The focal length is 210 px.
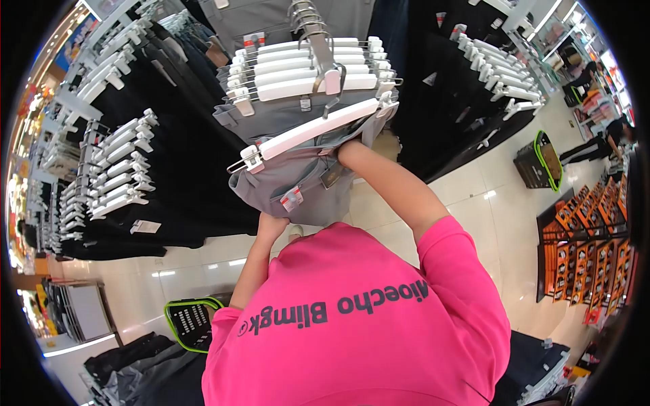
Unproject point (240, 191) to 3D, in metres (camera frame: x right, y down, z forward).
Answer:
(-0.127, -0.012, 0.292)

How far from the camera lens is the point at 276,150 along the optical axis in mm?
270

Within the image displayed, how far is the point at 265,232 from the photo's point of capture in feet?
1.447

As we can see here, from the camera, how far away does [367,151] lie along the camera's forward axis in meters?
0.395

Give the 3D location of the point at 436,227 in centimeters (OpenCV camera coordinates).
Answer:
(16.2, 4.2, 27.6)

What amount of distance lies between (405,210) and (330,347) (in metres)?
0.242

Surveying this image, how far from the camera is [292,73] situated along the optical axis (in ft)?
0.956

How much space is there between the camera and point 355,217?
1.388m

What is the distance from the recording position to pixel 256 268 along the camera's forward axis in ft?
1.301

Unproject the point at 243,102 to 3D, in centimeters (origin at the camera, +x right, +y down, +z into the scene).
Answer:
(-13.7, -15.9, 29.8)

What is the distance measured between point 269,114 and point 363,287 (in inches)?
12.83

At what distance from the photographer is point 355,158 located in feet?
1.329

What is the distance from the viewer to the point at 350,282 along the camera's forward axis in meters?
0.238

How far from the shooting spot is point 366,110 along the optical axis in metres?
0.306
